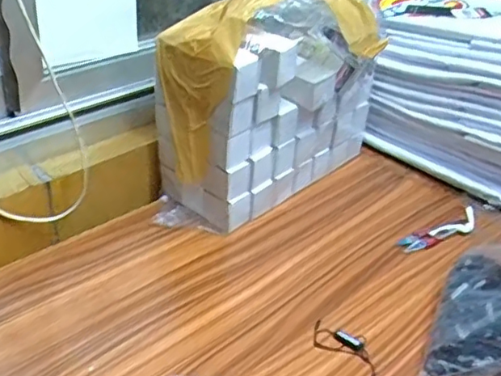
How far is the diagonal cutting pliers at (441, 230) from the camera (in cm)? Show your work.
Edge pixels: (404, 251), (474, 216)
Real size across the line of sight ≈ 9.5 cm
Apparent size = √((474 - 404)² + (251 - 216)²) = 78 px
Focal length ≈ 590 px
Distance = focal length · real size / apparent size = 590 · 9.5 / 78 = 71.9 cm
